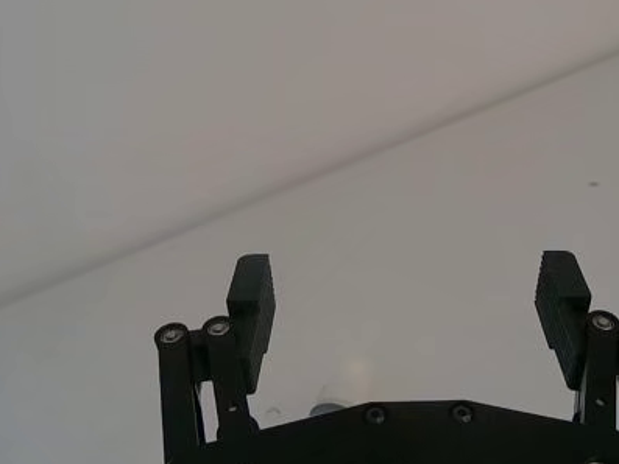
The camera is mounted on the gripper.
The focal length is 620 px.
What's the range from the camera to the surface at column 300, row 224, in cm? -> Estimated at 47.2cm.
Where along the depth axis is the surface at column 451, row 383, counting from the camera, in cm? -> Looks like 30.8cm.
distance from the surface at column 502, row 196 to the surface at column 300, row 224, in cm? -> Roughly 15.3cm.
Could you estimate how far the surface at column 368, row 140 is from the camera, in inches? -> I'd say 20.7in.
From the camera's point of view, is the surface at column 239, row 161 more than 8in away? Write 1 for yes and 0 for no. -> 1
